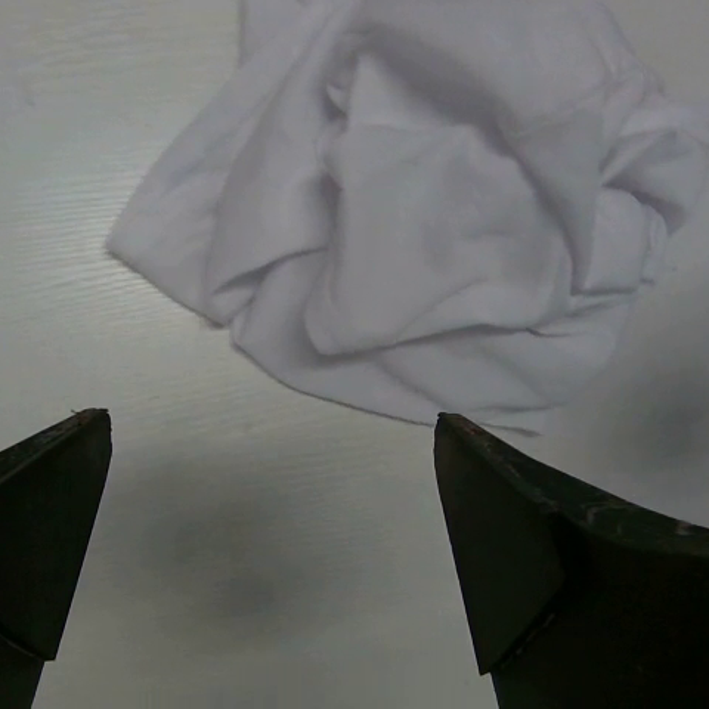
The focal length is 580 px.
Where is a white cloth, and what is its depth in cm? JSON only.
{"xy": [427, 195], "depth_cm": 22.3}
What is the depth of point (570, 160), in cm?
20.3
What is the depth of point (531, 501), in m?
0.088
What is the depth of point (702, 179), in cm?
27.3
